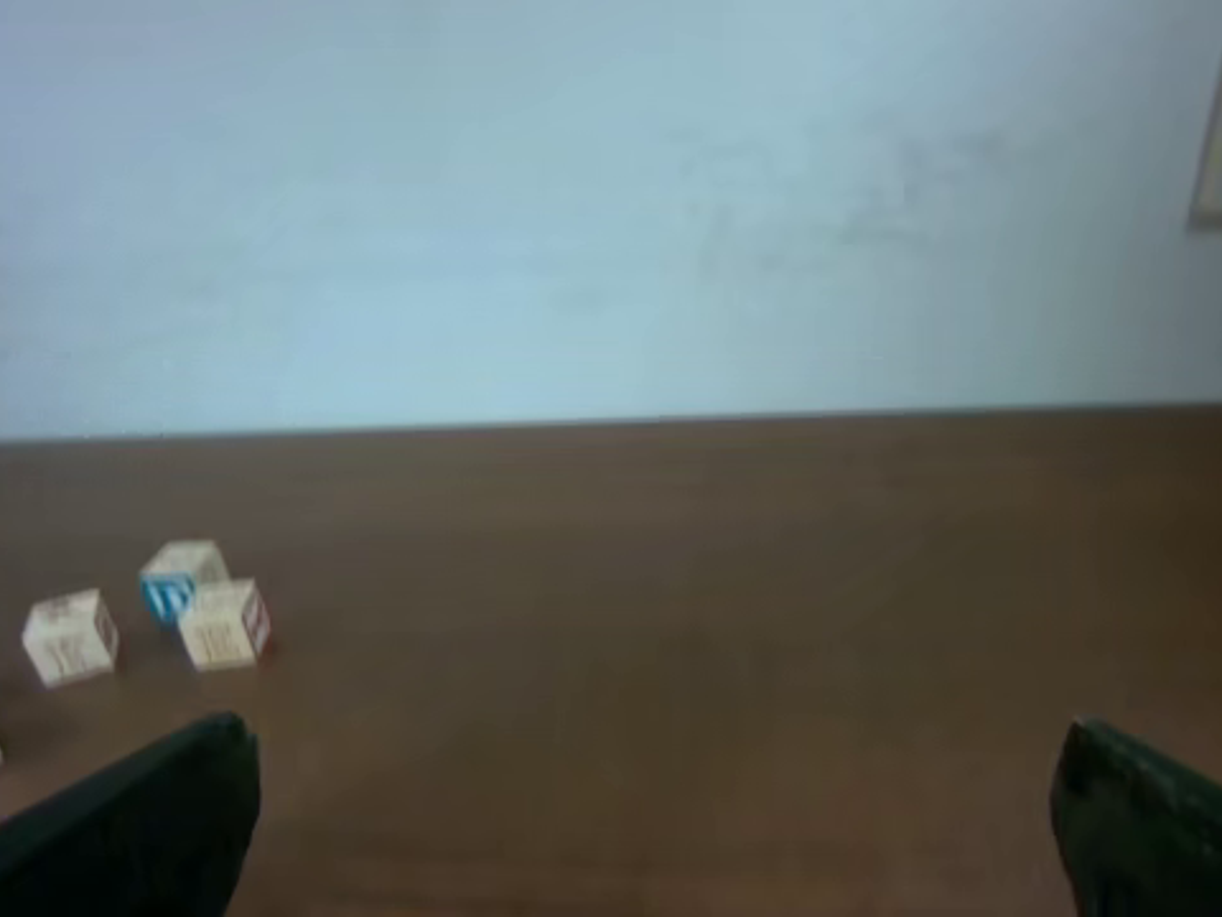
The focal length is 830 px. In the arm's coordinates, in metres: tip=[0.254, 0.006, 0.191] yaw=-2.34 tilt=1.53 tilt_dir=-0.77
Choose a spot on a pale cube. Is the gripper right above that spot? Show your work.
Pale cube: pixel (67, 638)
Going straight down, the gripper lands: below the image
Error right in the image ≈ -0.303 m
Error up in the image ≈ 0.251 m
Image right, in the arm's axes = (cos(yaw), sin(yaw)) = (cos(-2.34), sin(-2.34)) = (-0.696, -0.718)
Image up, in the arm's axes = (-sin(yaw), cos(yaw)) = (0.718, -0.696)
Move = error right * image right + error up * image up = -0.303 * (-0.696, -0.718) + 0.251 * (0.718, -0.696) = (0.391, 0.043) m
Goal = tip + move = (0.254, 0.006) + (0.391, 0.043) = (0.645, 0.049) m
Distance to move = sqrt(0.391^2 + 0.043^2) = 0.393 m
Lined up (within 0.02 m)? 0.393 >= 0.02, so no
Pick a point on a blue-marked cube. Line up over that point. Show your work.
Blue-marked cube: pixel (187, 564)
Going straight down, the gripper lands: below the image
Error right in the image ≈ -0.267 m
Error up in the image ≈ 0.304 m
Image right, in the arm's axes = (cos(yaw), sin(yaw)) = (cos(-2.34), sin(-2.34)) = (-0.696, -0.718)
Image up, in the arm's axes = (-sin(yaw), cos(yaw)) = (0.718, -0.696)
Move = error right * image right + error up * image up = -0.267 * (-0.696, -0.718) + 0.304 * (0.718, -0.696) = (0.404, -0.020) m
Goal = tip + move = (0.254, 0.006) + (0.404, -0.020) = (0.658, -0.014) m
Distance to move = sqrt(0.404^2 + (-0.020)^2) = 0.404 m
Already lined up (within 0.02 m)? 0.404 >= 0.02, so no
